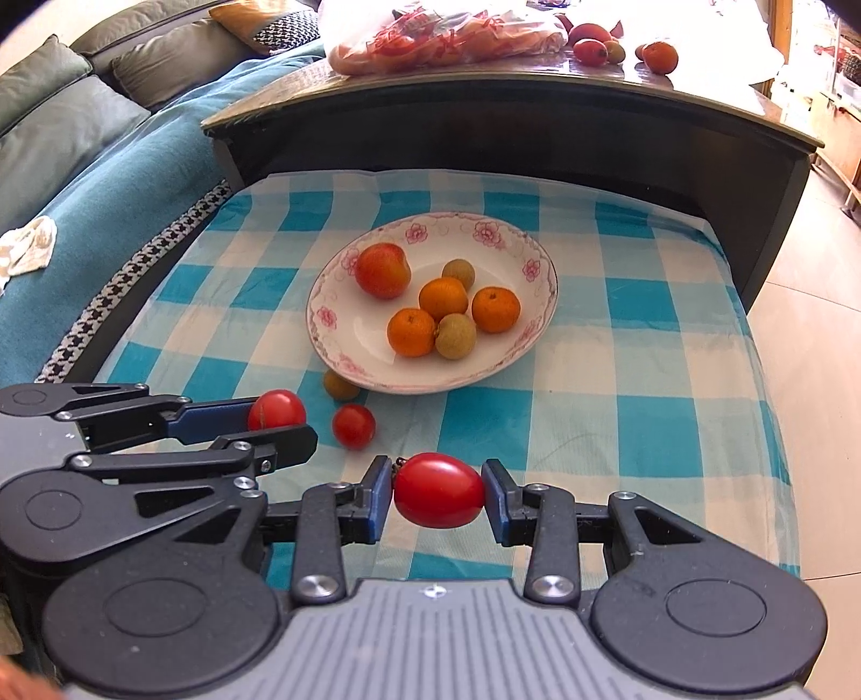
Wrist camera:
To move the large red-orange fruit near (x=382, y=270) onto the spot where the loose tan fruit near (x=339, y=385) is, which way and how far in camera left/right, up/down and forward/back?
2.5 cm left; 8.5 cm down; 2.5 cm back
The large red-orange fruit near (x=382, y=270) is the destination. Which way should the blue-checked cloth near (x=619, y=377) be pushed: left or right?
Left
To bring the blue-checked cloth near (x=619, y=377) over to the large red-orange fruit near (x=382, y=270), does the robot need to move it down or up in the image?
Up
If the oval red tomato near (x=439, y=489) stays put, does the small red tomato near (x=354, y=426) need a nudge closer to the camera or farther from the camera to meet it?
Closer
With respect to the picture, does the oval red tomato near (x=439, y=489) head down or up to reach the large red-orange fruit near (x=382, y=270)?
Up
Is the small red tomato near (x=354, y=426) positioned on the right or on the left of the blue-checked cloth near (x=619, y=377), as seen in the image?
Left
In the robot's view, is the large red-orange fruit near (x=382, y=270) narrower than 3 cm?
No
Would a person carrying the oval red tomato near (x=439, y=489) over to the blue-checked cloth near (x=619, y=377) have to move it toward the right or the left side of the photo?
Right
